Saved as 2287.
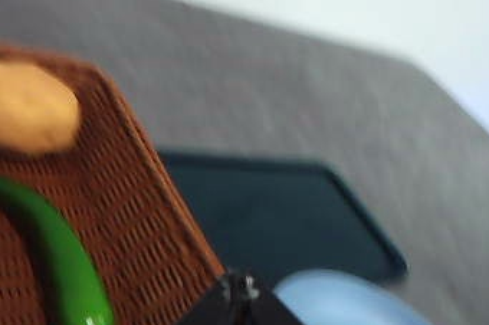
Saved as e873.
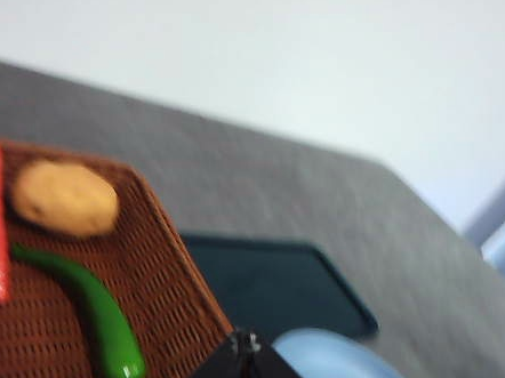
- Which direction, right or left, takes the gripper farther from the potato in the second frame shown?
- right
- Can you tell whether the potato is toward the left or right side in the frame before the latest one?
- left
